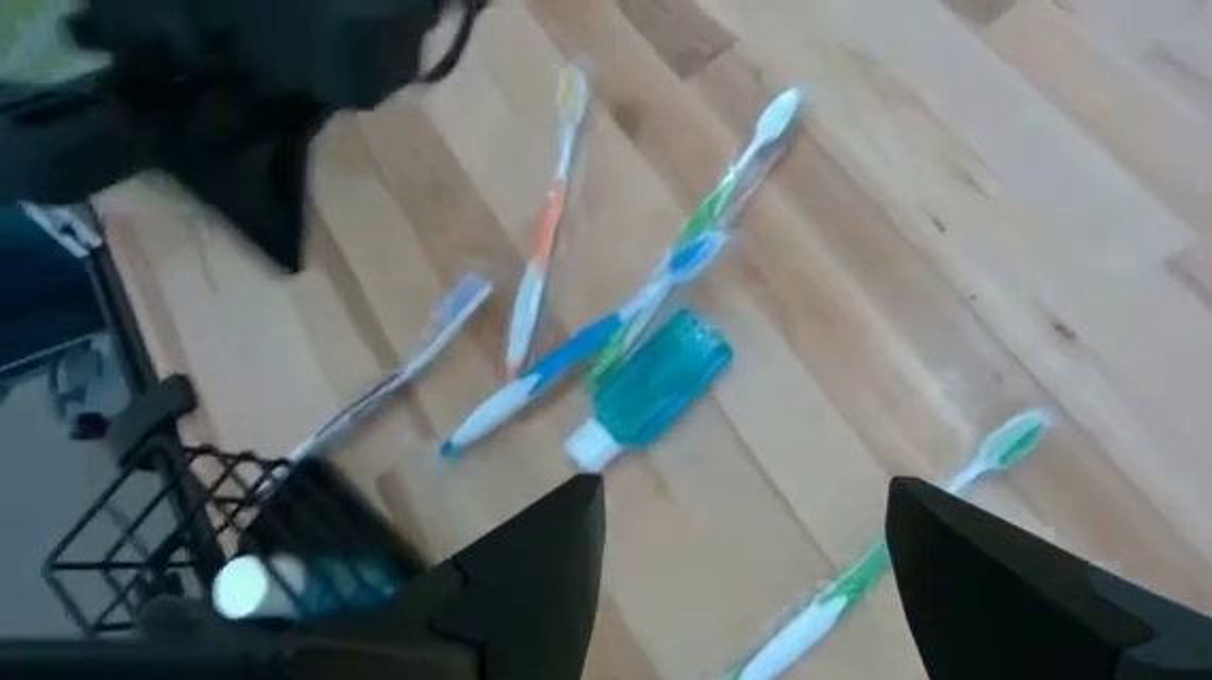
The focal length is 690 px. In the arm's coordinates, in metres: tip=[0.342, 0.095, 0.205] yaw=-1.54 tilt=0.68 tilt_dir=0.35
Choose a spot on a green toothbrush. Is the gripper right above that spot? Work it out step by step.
Green toothbrush: at (872, 572)
Going straight down, the gripper lands at: (823, 554)
Error right in the image ≈ 0.021 m
Error up in the image ≈ -0.009 m
Image right, in the arm's axes = (cos(yaw), sin(yaw)) = (cos(-1.54), sin(-1.54)) = (0.031, -1.000)
Image up, in the arm's axes = (-sin(yaw), cos(yaw)) = (1.000, 0.031)
Move = error right · image right + error up · image up = 0.021 · (0.031, -1.000) + (-0.009) · (1.000, 0.031) = (-0.008, -0.021) m
Goal = tip + move = (0.342, 0.095) + (-0.008, -0.021) = (0.334, 0.074) m
Length of the move = √((-0.008)² + (-0.021)²) = 0.022 m
Lined up (within 0.02 m)? 0.022 ≥ 0.02, so no
